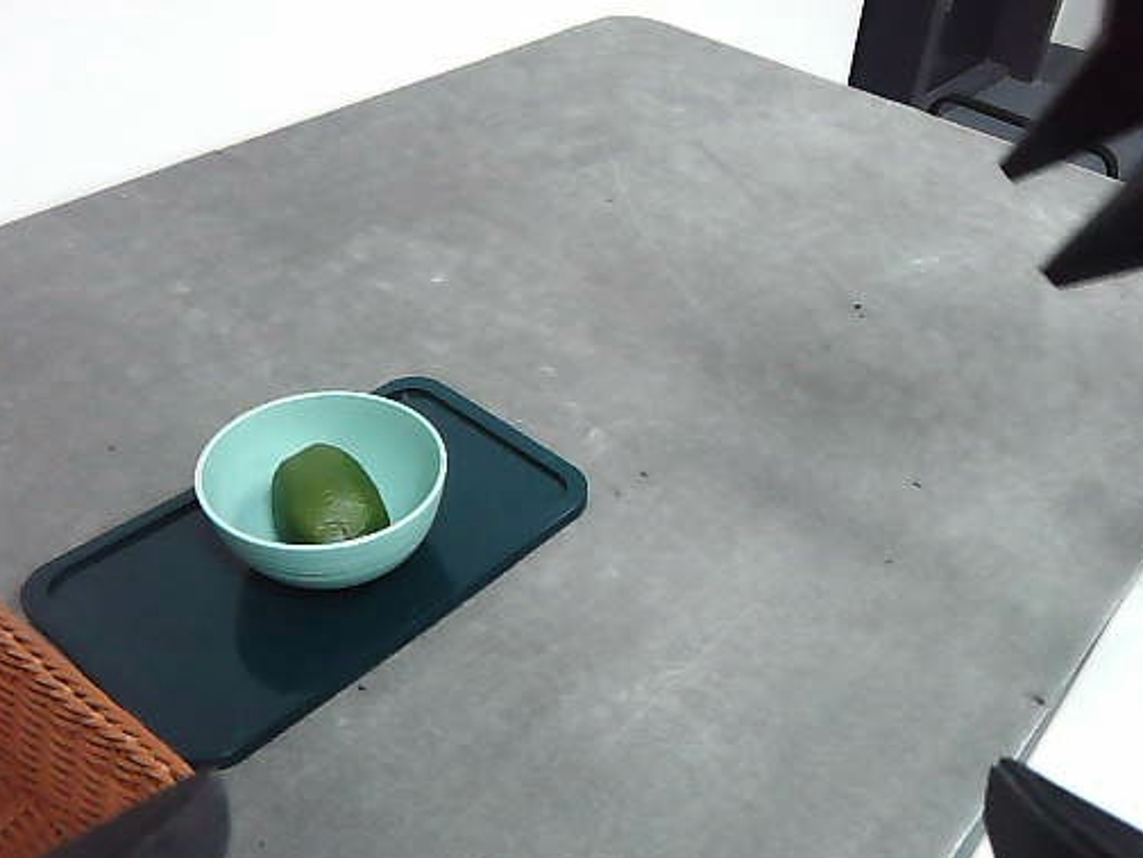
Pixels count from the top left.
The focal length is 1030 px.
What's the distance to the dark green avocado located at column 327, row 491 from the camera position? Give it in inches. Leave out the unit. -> 21.0
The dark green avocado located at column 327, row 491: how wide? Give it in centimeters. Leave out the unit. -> 5.2
